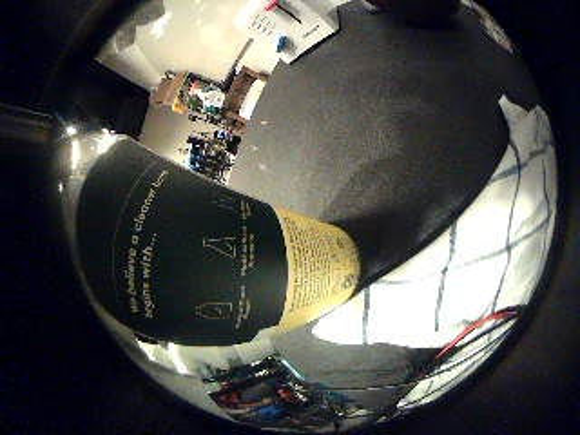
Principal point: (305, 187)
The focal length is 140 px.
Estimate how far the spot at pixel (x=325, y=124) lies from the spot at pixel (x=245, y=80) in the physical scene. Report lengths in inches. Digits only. 43.4
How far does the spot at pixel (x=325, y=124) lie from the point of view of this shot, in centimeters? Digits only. 16.2
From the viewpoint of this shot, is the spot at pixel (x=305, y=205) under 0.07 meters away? No
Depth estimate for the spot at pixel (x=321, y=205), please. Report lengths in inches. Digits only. 5.7
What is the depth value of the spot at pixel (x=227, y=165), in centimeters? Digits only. 332.1
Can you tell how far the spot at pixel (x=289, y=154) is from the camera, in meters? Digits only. 0.203
